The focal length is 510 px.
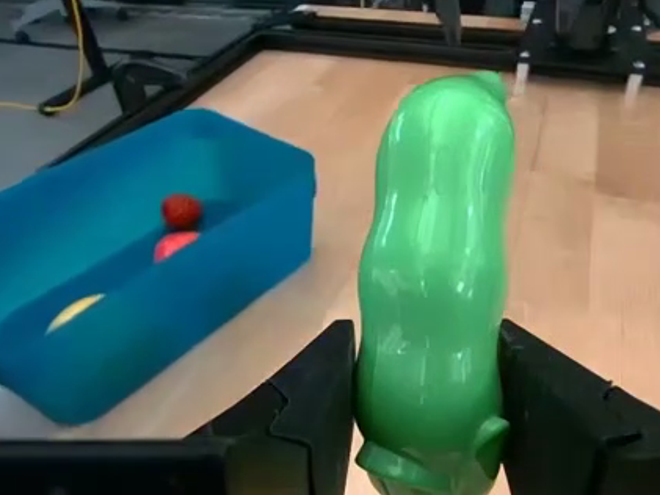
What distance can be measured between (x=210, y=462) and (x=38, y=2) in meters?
4.274

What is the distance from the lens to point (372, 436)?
87mm

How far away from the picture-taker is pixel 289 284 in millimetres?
312

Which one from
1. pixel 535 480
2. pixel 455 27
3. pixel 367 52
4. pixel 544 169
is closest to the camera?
pixel 535 480

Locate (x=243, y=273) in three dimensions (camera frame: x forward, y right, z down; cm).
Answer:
(28.4, -4.7, 1.4)

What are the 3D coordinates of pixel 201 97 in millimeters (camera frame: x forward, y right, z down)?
(527, -128, -150)

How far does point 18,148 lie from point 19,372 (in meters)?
2.484

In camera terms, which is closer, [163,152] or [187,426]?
[187,426]

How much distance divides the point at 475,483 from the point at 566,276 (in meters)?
0.240

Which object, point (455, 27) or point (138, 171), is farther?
point (138, 171)

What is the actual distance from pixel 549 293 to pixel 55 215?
0.973 feet

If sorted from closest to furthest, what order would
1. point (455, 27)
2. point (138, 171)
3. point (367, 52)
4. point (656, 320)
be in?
point (455, 27) < point (656, 320) < point (138, 171) < point (367, 52)

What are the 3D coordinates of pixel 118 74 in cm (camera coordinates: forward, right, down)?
(52.2, -20.6, -17.0)

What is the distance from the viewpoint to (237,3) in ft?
11.261

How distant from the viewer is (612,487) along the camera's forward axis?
5.5 cm

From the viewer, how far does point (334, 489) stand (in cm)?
7.9

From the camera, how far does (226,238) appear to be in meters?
0.261

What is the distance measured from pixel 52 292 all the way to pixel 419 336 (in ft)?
1.020

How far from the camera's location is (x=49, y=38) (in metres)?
3.436

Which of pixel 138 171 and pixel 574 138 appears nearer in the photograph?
pixel 138 171

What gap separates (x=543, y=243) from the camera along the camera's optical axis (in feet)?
1.039

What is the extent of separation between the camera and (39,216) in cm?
31.4

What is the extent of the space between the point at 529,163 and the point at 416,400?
0.352m
